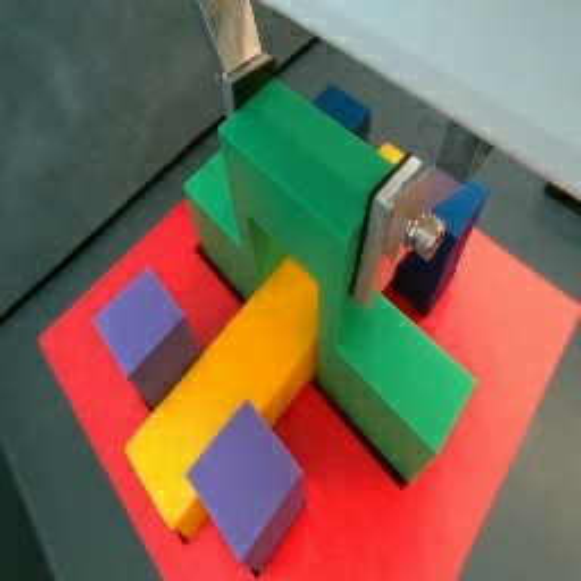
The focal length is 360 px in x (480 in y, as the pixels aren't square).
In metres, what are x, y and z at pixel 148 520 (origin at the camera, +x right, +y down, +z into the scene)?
(-0.066, 0.084, 0.172)

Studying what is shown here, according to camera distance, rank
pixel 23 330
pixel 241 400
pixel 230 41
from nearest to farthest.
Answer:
pixel 230 41, pixel 241 400, pixel 23 330

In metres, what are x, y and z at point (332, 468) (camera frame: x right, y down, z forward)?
(0.024, 0.066, 0.177)

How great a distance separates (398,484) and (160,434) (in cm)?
12.2

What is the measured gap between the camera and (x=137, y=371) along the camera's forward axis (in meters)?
0.148

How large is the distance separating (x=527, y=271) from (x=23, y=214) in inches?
14.65

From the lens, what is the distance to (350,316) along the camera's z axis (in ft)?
0.524

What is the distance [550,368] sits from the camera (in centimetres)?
18.9

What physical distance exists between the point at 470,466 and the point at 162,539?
0.498ft

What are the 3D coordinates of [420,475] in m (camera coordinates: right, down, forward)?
(0.067, 0.067, 0.172)

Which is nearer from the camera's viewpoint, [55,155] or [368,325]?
[368,325]

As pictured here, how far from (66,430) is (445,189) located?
10.47 inches

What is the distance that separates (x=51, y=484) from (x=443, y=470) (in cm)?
24.3

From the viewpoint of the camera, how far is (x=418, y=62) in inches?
2.56

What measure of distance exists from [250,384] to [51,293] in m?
0.227

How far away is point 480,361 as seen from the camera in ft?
0.633

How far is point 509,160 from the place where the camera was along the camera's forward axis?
0.323m

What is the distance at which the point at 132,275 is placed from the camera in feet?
0.761

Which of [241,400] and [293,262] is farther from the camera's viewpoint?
[293,262]

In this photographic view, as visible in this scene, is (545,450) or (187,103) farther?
(187,103)

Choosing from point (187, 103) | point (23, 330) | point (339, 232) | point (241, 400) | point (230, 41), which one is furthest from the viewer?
point (187, 103)

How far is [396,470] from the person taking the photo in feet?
0.615

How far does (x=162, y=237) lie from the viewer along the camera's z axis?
243 mm
